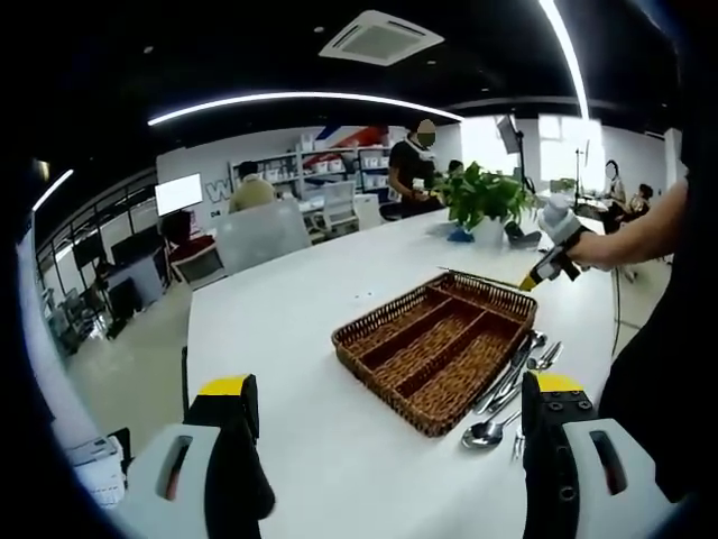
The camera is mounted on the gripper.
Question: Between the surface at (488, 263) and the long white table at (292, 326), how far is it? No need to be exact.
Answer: 0.63 metres

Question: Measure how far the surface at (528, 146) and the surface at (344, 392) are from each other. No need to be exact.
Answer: 5.81 metres

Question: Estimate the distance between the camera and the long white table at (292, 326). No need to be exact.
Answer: 0.52 metres

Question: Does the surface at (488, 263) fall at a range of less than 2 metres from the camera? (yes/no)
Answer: yes

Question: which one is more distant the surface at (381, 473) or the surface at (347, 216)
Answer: the surface at (347, 216)

